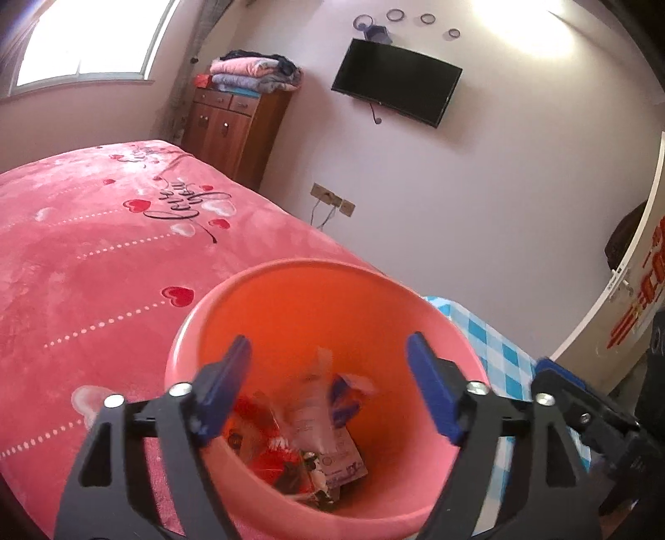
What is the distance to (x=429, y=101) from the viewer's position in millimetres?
1089

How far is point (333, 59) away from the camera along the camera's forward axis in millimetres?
1315

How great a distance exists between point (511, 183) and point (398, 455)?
1.464m

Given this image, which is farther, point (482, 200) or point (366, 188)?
point (366, 188)

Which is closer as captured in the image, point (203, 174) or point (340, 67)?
point (203, 174)

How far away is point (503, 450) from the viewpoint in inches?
9.53

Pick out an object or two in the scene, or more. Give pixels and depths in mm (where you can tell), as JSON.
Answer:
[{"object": "round orange plastic bucket", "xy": [291, 287], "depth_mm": 212}, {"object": "pink heart-print blanket", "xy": [104, 249]}]

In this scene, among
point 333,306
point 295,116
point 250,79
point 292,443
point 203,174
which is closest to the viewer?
point 292,443

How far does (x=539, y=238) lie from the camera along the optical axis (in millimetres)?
1077

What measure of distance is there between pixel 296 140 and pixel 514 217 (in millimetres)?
1528

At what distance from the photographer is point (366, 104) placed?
1347mm

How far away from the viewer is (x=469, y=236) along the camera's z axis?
131.1 cm

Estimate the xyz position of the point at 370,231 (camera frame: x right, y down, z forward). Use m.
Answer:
(0.275, -0.258, 1.629)

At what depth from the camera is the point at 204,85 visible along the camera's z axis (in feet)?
4.890

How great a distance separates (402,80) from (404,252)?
1070 mm

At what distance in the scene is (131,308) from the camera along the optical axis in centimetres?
33.0

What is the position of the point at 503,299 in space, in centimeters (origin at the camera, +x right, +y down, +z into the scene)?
(107.5, 17.3, 129.8)

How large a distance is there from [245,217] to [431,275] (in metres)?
1.217
